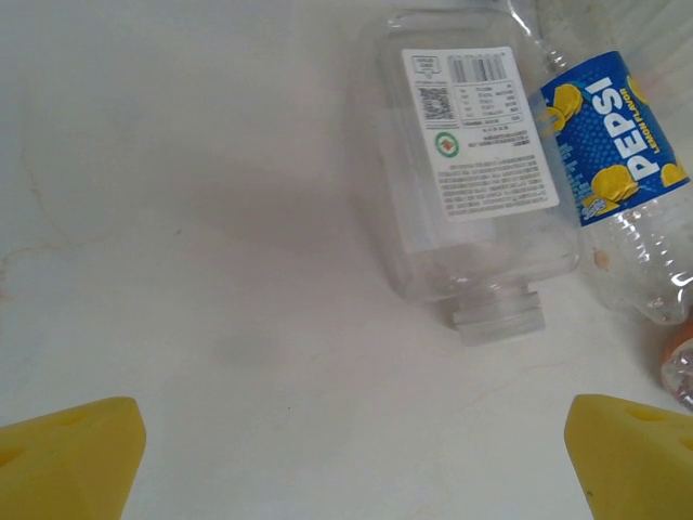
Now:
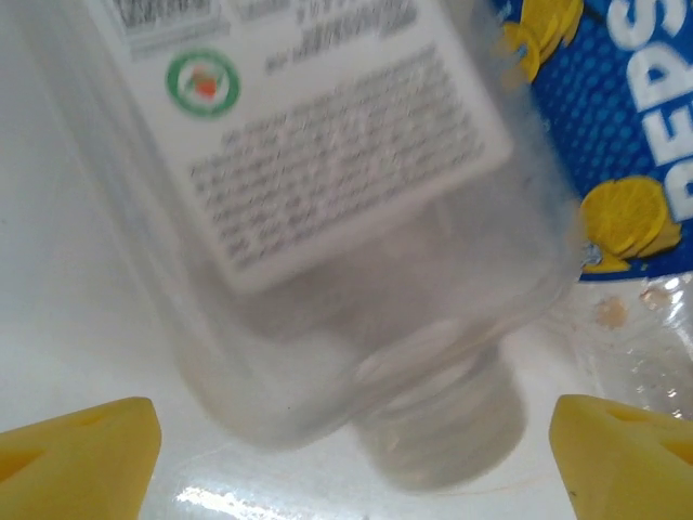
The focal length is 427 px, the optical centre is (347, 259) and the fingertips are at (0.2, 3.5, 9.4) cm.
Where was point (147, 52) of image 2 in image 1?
[431, 128]
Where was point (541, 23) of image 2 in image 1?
[564, 106]
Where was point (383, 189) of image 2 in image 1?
[505, 202]
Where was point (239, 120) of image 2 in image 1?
[457, 162]
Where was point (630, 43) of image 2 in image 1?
[604, 112]
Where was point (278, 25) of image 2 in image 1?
[475, 131]
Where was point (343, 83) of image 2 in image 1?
[496, 160]
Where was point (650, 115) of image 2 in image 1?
[616, 139]
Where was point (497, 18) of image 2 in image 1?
[542, 106]
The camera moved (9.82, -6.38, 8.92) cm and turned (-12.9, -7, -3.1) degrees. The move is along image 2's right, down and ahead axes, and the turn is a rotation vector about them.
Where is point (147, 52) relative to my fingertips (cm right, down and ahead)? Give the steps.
In image 1: (431, 128)
Lens distortion: small
Without the rotation = (431, 128) rotated by (12.9, 7, 3.1) degrees = (510, 13)
Parallax in x = 510 - 147 = 363 px
Pixels from centre = 510 - 347 = 163 px
Depth = (focal length · move right - pixels from centre · move ahead) / parallax = (427 · 9.82 - 163 · 8.92) / 363 = (4193.14 - 1453.96) / 363 = 2739.18 / 363 = 7.5 cm
Right of the camera = (x - centre x) · depth / focal length = (147 - 347) · 7.5 / 427 = -3.5 cm
Down from the camera = (y - centre y) · depth / focal length = (52 - 259) · 7.5 / 427 = -3.6 cm
Offset = (right, down, depth) - fingertips = (-3.5, -3.6, 7.5) - (0.2, 3.5, 9.4) = (-3.7, -7.1, -1.9) cm
Between the fingers? no
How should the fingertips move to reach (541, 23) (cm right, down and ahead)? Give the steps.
In image 1: (564, 106)
Lens distortion: small
Without the rotation = (564, 106) rotated by (12.9, 7, 3.1) degrees = (679, -16)
Parallax in x = 679 - 541 = 138 px
Pixels from centre = 679 - 347 = 332 px
Depth = (focal length · move right - pixels from centre · move ahead) / parallax = (427 · 9.82 - 332 · 8.92) / 138 = (4193.14 - 2961.44) / 138 = 1231.7 / 138 = 8.9 cm
Right of the camera = (x - centre x) · depth / focal length = (541 - 347) · 8.9 / 427 = 4.0 cm
Down from the camera = (y - centre y) · depth / focal length = (23 - 259) · 8.9 / 427 = -4.9 cm
Offset = (right, down, depth) - fingertips = (4.0, -4.9, 8.9) - (0.2, 3.5, 9.4) = (3.8, -8.4, -0.5) cm
Between the fingers? no
